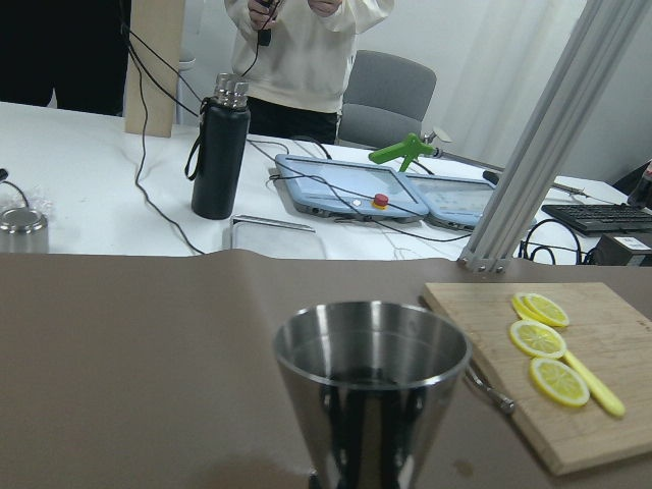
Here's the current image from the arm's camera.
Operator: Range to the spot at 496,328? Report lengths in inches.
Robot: 20.6 inches
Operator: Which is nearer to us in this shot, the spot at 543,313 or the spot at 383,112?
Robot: The spot at 543,313
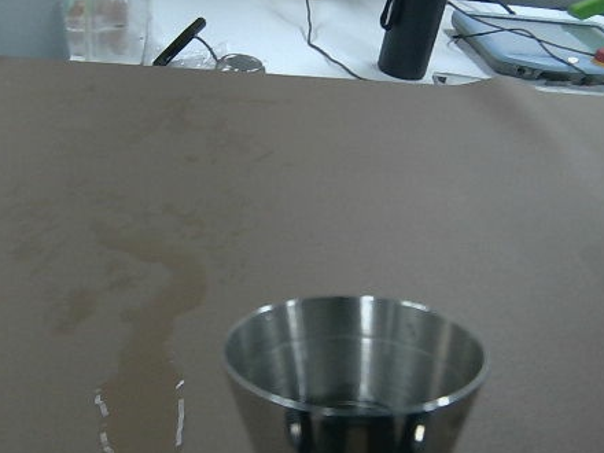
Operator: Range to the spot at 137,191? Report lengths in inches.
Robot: 15.1 inches
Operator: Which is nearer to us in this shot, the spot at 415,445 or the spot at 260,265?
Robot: The spot at 415,445
